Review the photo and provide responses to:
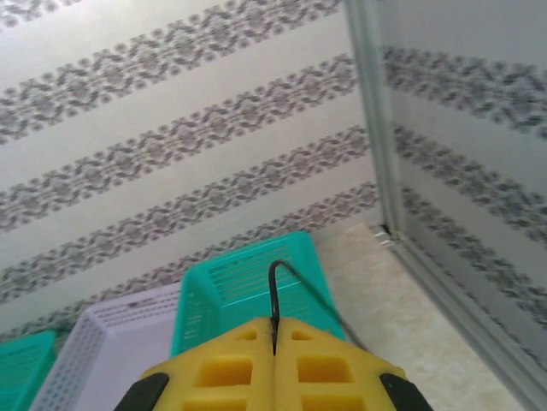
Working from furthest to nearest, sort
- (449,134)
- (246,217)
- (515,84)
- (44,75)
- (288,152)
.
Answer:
(246,217), (288,152), (44,75), (449,134), (515,84)

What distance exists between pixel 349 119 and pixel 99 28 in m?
0.44

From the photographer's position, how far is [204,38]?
1.715 feet

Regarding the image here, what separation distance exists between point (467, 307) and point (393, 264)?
0.470 feet

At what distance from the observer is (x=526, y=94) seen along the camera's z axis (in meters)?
0.32

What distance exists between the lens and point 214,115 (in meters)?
0.58

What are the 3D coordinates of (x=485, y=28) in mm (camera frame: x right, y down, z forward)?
(215, -184, 339)

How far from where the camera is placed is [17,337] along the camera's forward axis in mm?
713

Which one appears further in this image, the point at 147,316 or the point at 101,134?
the point at 147,316

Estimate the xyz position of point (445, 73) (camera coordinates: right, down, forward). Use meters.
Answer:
(0.218, -0.172, 0.422)

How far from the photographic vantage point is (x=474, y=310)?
1.831 feet

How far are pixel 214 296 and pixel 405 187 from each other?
1.461ft

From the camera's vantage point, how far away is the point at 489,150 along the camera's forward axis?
404 mm

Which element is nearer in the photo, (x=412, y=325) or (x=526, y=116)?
(x=526, y=116)

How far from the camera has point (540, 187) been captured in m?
0.35

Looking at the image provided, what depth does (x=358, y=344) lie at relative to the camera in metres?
0.54

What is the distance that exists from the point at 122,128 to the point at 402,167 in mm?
514
